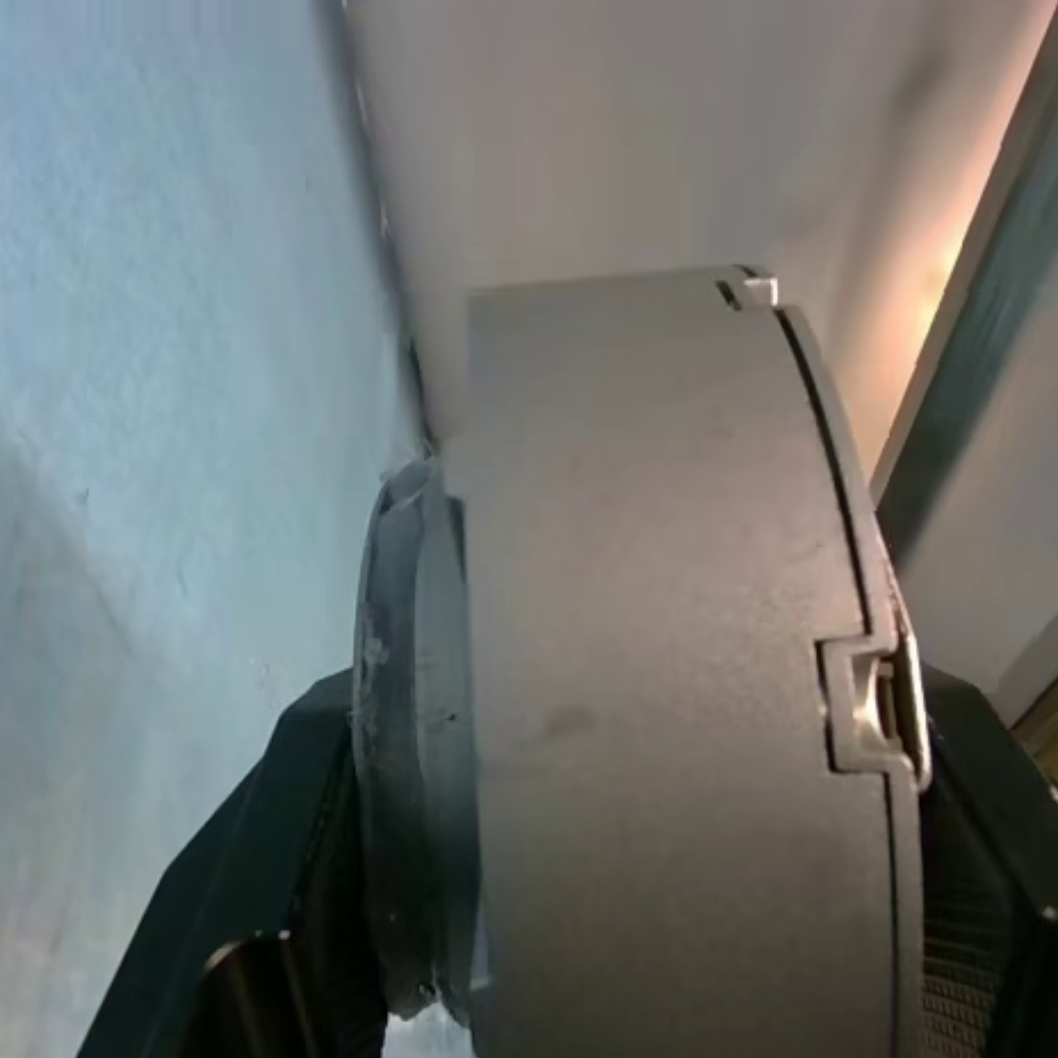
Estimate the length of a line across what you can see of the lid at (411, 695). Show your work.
Actual size ≈ 5.0 cm
Endpoints: (401, 469), (426, 1007)
Apparent size = √((426 − 401)² + (1007 − 469)²) = 539 px
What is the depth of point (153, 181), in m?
0.251
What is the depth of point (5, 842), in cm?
15.9
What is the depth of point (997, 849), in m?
0.064
